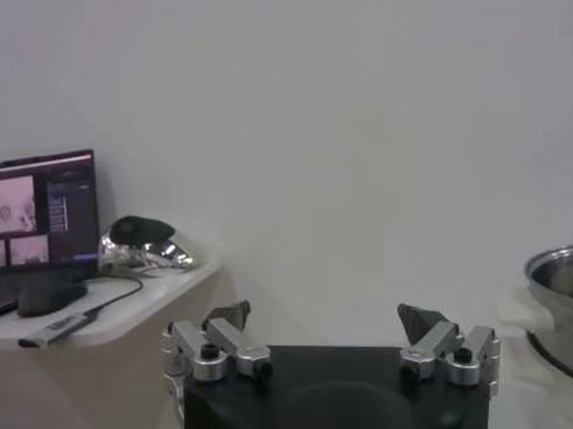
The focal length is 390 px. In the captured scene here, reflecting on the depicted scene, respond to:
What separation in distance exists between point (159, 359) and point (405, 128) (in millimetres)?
708

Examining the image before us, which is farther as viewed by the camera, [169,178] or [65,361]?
[65,361]

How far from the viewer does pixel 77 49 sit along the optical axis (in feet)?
2.759

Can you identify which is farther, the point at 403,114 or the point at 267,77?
the point at 267,77

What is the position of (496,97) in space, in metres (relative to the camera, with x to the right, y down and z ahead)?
(0.365, -0.203, 0.641)

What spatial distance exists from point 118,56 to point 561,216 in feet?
2.983

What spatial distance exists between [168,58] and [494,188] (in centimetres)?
67.6

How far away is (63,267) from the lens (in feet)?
2.751

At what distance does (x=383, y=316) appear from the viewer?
73.1 cm

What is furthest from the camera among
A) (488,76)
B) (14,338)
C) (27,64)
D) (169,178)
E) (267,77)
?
(27,64)

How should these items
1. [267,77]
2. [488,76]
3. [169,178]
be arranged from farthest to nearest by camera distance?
[169,178]
[267,77]
[488,76]

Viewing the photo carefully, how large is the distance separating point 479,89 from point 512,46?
87 millimetres

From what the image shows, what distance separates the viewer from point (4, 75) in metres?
0.892

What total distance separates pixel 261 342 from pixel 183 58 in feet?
1.957

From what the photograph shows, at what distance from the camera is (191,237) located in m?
0.809

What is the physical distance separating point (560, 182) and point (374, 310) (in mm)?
401

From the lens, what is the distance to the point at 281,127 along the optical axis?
74.3cm

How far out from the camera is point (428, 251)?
2.283 ft

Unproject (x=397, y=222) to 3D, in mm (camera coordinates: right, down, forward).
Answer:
(208, 14, 705)

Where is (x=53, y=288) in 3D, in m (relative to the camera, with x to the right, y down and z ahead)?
(-0.349, 0.111, 0.594)

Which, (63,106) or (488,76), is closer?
(488,76)

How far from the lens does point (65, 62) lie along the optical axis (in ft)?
2.791

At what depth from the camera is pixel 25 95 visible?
34.80 inches
